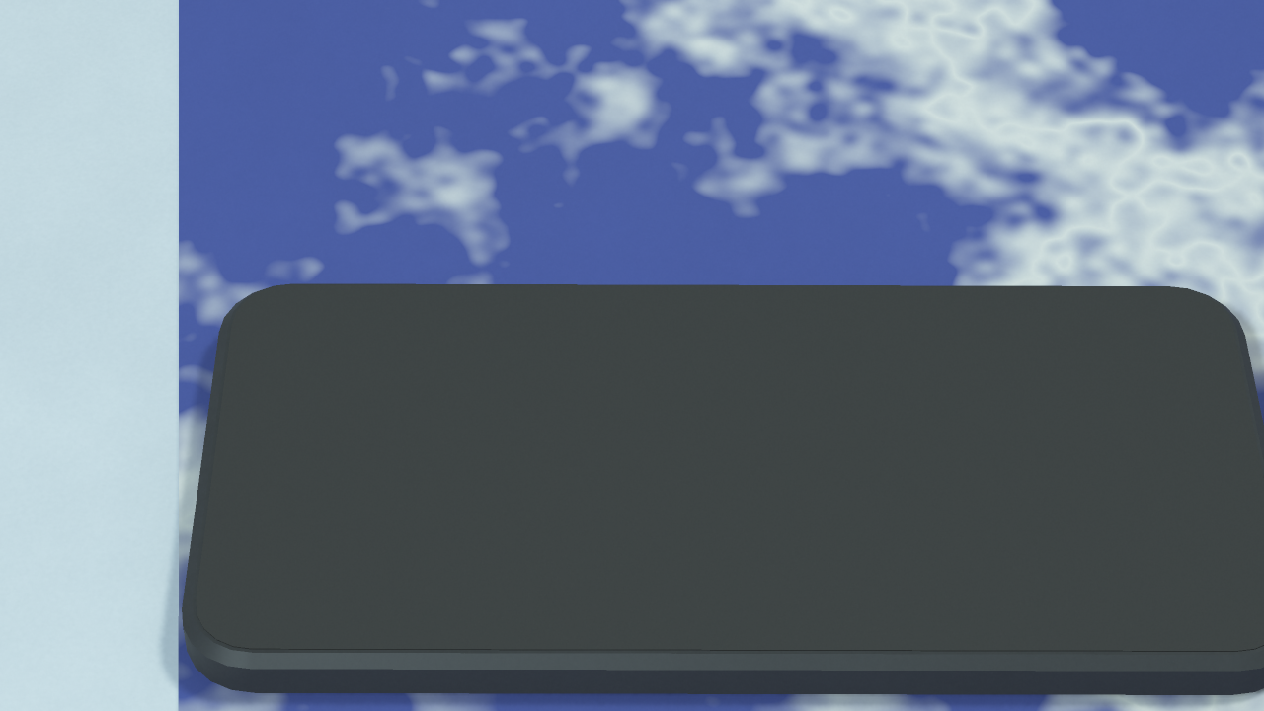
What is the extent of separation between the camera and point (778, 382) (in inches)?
16.40

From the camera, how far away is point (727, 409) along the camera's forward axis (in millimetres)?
413

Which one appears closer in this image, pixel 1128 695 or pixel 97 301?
pixel 1128 695

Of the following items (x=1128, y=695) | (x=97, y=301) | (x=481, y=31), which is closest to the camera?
(x=1128, y=695)

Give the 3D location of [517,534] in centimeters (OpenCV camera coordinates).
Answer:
(-1.5, 2.4, 39.7)

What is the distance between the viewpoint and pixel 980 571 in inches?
15.45

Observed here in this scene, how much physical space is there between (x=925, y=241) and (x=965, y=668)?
0.287ft

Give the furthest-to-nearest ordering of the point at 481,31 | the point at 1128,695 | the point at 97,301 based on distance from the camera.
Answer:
1. the point at 481,31
2. the point at 97,301
3. the point at 1128,695

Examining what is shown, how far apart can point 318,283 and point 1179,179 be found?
0.440 ft

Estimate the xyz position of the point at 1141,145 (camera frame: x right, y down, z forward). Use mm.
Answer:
(80, -33, 464)

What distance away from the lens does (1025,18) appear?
0.486m

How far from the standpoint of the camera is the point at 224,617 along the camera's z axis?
0.386 metres

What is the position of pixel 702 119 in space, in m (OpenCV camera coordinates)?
(0.011, -0.037, 0.468)

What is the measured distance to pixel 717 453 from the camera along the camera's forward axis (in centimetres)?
40.7

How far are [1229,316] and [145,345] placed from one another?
0.157 metres

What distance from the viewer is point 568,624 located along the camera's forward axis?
1.266 feet

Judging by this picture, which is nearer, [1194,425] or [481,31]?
[1194,425]

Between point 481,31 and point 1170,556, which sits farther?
point 481,31

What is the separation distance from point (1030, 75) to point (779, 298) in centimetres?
7.4

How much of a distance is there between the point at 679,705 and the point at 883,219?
9.8 cm

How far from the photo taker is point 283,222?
451 mm

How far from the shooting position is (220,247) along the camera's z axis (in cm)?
44.7

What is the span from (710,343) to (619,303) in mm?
15
